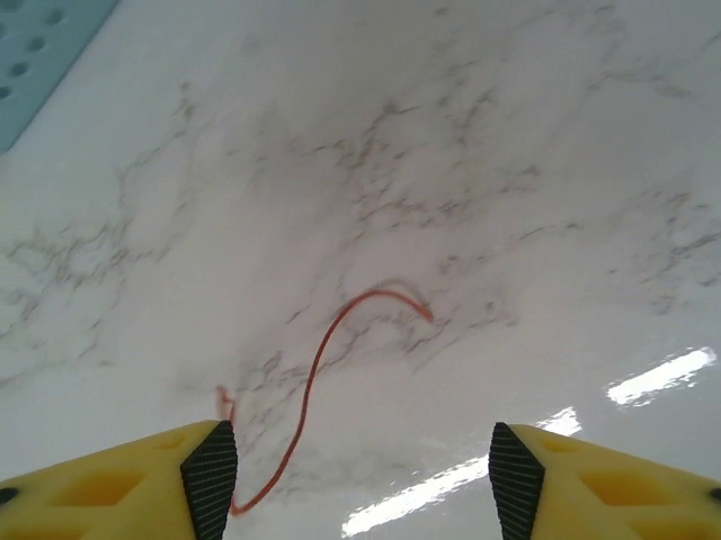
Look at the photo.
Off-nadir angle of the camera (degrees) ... 20 degrees
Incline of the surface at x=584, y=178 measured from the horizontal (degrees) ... 0 degrees
